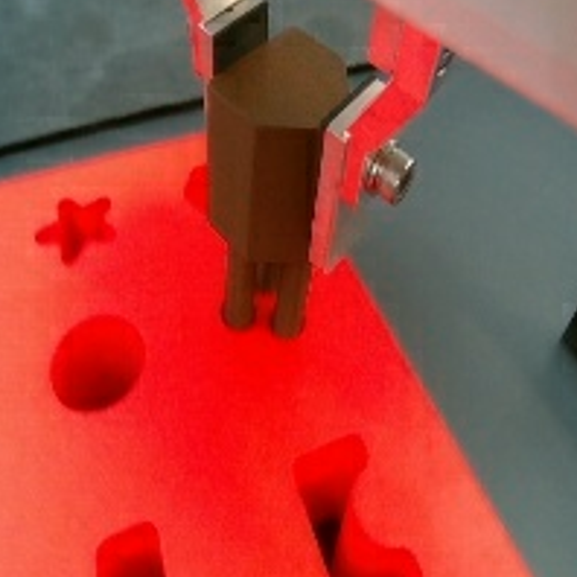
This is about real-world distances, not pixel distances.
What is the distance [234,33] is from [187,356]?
3.45 inches

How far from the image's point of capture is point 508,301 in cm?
27.1

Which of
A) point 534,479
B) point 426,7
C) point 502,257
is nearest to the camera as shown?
point 426,7

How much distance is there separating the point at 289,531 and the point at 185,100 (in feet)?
0.97

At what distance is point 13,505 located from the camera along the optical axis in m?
0.13

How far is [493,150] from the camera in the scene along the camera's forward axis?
0.36 m

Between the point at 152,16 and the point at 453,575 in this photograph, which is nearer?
the point at 453,575

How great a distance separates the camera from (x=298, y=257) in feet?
0.47

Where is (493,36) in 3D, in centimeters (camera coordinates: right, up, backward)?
(3.0, 2.8, -7.0)

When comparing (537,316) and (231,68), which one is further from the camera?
(537,316)

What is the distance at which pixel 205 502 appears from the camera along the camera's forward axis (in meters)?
0.14

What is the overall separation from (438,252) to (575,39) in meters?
0.23

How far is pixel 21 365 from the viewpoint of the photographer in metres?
0.16

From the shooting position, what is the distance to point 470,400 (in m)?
0.23

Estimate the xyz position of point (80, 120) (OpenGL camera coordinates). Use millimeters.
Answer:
(-160, 97, -336)

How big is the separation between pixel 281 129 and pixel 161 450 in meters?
0.09

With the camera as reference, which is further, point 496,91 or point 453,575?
point 496,91

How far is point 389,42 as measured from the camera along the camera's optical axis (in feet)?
0.32

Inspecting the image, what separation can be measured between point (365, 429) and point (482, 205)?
0.21 metres

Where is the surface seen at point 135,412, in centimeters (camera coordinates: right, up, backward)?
(-5.3, -3.2, -15.5)

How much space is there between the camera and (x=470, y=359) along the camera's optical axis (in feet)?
0.81

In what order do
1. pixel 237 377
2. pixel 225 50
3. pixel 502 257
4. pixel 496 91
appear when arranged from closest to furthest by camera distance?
pixel 225 50 < pixel 237 377 < pixel 502 257 < pixel 496 91

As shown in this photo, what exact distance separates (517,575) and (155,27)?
350mm
